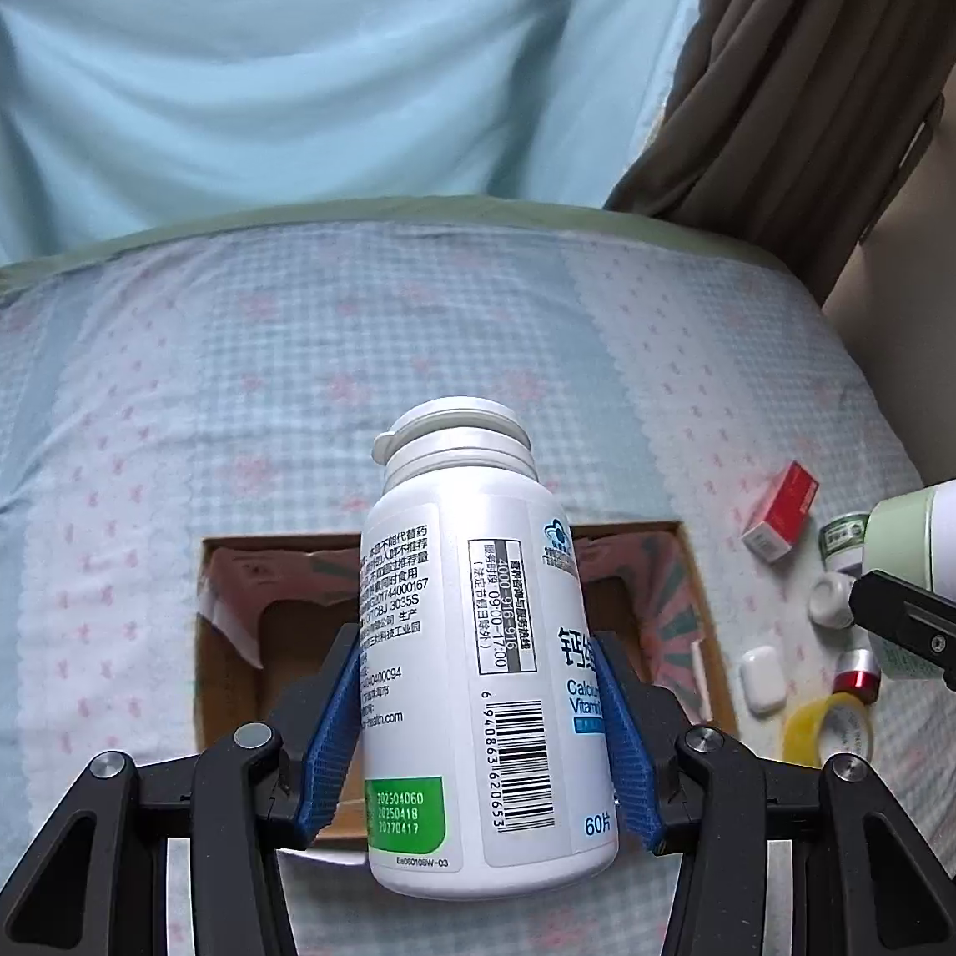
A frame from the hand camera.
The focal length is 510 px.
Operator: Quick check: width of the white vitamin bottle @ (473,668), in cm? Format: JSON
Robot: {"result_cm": 4.6}
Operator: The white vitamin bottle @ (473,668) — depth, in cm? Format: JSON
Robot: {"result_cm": 8.4}
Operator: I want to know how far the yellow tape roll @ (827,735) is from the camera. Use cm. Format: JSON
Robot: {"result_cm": 38.3}
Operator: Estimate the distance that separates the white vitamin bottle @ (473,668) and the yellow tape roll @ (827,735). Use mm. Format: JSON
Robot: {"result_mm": 492}
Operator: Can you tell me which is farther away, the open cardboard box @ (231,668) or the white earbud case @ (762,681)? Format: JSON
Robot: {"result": "white earbud case"}
